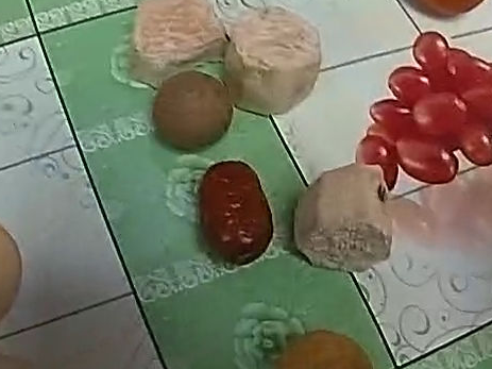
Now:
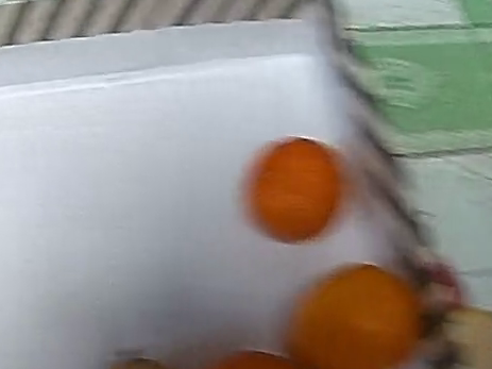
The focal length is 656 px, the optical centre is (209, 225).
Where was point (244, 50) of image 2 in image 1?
out of view
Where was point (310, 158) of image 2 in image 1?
out of view
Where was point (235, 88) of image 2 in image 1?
out of view
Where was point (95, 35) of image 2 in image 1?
out of view
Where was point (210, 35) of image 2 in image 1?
out of view
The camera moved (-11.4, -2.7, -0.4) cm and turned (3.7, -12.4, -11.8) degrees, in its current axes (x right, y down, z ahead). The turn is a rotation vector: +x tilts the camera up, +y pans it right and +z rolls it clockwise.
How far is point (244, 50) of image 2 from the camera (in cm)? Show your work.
Same point in image 1: out of view, so can't triangulate
Depth by eye ≈ 22.9 cm
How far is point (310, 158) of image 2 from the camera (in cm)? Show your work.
Same point in image 1: out of view, so can't triangulate
Depth by eye ≈ 18.8 cm
